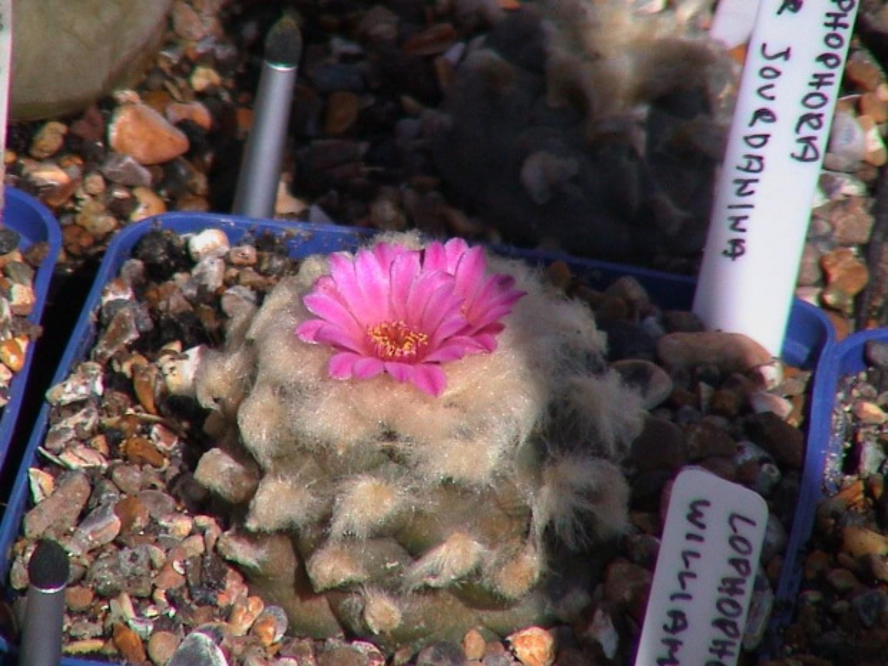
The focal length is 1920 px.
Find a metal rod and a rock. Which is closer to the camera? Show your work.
Metal rod: at (269, 122), depth: about 30.0 cm
Rock: at (712, 351), depth: about 27.2 cm
Comparison: 27.2 < 30.0
Closer to the camera: rock
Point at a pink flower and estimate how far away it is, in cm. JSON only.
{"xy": [406, 311], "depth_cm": 23.3}
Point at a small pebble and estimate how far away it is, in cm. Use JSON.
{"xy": [145, 135], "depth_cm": 32.4}
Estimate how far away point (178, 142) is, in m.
0.326
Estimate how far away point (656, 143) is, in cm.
29.4
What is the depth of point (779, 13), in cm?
25.2
